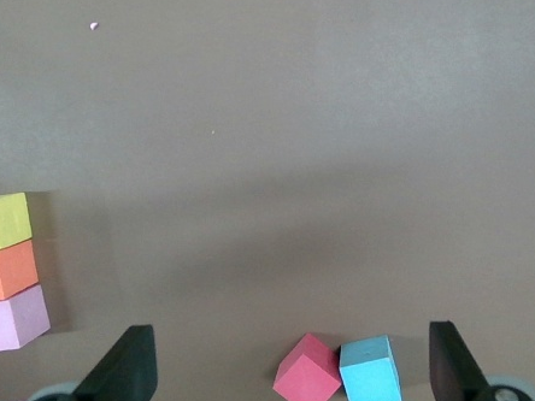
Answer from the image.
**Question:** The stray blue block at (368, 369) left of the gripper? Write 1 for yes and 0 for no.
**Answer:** 0

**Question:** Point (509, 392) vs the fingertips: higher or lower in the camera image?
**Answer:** Lower.

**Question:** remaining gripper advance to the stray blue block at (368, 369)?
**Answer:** 36.1 cm.

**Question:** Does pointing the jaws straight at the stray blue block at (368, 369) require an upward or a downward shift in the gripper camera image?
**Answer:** Down.

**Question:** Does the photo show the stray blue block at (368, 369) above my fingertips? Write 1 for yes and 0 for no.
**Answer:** 0.

